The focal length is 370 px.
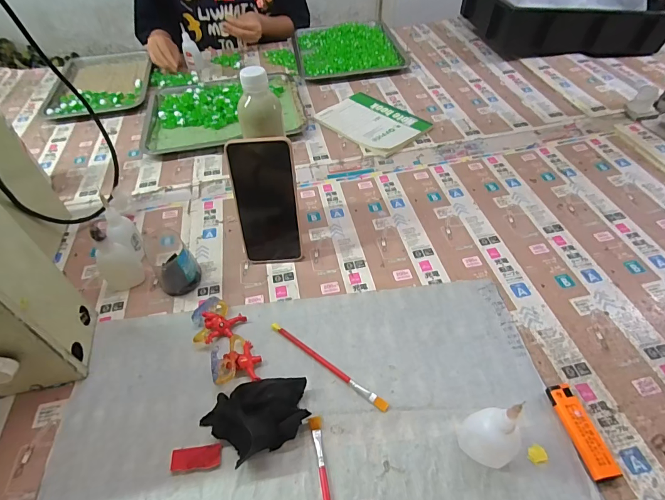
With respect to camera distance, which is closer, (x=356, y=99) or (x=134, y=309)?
(x=134, y=309)

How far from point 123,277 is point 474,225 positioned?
0.479 meters

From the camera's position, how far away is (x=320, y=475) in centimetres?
32.4

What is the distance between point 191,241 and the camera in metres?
0.526

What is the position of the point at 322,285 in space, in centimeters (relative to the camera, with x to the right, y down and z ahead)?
(-1.3, 4.5, 46.9)

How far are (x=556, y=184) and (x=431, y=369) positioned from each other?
383 millimetres

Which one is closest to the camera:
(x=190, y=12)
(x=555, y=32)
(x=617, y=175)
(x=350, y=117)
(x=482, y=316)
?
(x=482, y=316)

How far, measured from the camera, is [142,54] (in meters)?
0.967

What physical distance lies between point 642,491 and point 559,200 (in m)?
0.379

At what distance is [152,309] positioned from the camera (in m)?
0.454

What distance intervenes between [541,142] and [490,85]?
0.703 feet

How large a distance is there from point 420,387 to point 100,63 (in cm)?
105.8

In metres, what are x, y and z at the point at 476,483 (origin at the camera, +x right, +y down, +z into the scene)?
(0.126, 0.204, 0.320)

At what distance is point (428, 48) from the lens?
3.032ft

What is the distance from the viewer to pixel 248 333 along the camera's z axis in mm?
423

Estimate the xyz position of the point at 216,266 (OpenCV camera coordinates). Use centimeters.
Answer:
(-15.7, 2.2, 49.5)

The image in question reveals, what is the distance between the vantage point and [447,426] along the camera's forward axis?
35.0 centimetres

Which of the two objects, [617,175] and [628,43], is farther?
[628,43]

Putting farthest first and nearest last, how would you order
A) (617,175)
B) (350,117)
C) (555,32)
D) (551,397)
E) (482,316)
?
(555,32) > (350,117) > (617,175) > (482,316) > (551,397)

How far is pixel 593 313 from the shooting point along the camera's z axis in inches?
16.80

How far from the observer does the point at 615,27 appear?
81.9 centimetres

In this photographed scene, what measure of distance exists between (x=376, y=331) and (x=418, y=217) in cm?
20.3

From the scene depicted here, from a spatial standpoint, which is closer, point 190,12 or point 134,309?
point 134,309
